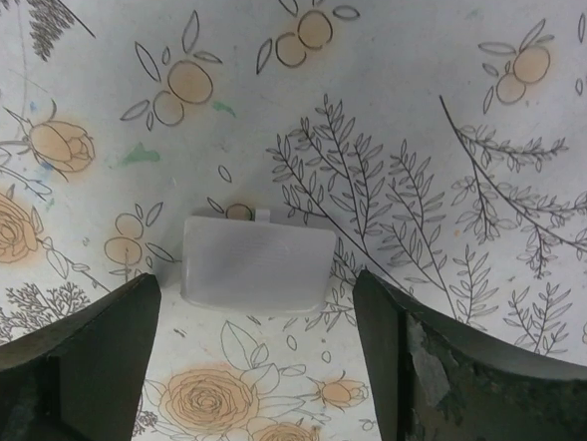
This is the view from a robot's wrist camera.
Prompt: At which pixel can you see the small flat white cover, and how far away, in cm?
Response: <258, 262>, 14.2 centimetres

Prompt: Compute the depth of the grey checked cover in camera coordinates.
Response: grey checked cover not visible

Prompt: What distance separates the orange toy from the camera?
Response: not in this picture

